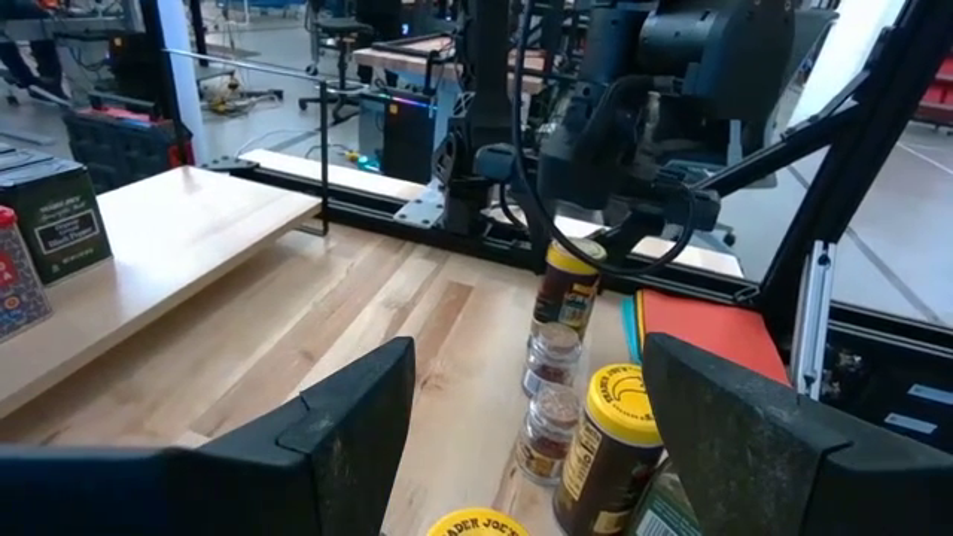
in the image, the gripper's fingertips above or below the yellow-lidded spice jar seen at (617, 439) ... above
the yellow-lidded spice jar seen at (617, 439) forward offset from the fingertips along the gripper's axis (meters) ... 0.107
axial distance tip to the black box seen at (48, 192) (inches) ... 9.8
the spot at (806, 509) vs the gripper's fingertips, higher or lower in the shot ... lower
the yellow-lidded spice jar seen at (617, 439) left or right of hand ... right
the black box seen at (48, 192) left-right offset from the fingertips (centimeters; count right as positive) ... -32.6
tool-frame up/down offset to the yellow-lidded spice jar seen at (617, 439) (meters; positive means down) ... 0.110
